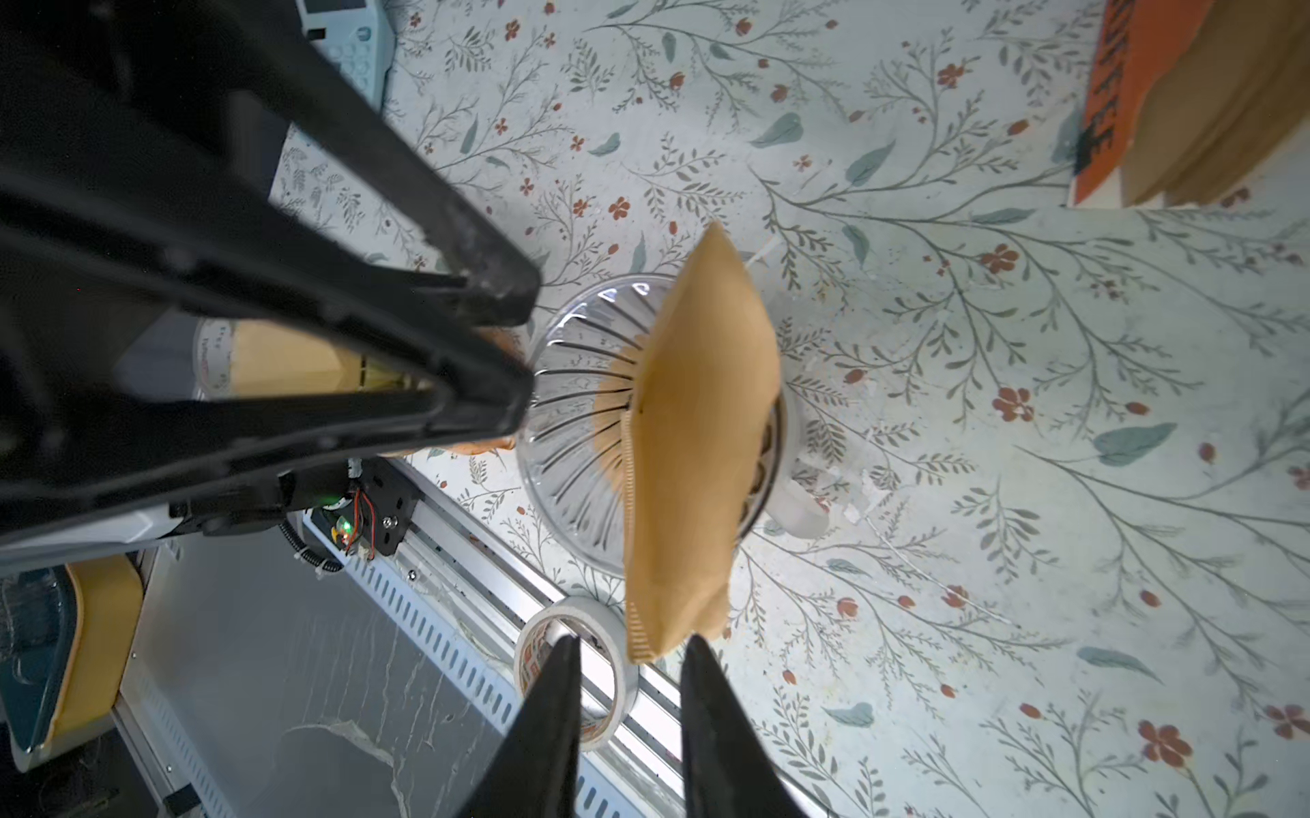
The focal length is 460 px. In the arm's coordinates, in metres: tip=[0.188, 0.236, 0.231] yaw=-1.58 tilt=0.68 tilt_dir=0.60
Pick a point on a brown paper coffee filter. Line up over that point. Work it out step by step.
Brown paper coffee filter: pixel (707, 382)
Spot straight below the gripper: (696, 587)
Error right in the picture ≈ 0.007 m
Error up in the picture ≈ 0.058 m
Picture right, in the arm's axes = (cos(yaw), sin(yaw)) = (cos(-1.58), sin(-1.58)) = (-0.009, -1.000)
Picture up, in the arm's axes = (-sin(yaw), cos(yaw)) = (1.000, -0.009)
Move = error right × picture right + error up × picture up = 0.007 × (-0.009, -1.000) + 0.058 × (1.000, -0.009) = (0.058, -0.008) m
New position = tip + move = (0.188, 0.236) + (0.058, -0.008) = (0.246, 0.228) m
Length of the move = √(0.058² + (-0.008)²) = 0.059 m
Lined up before moving (within 0.02 m)? 0.059 ≥ 0.02, so no
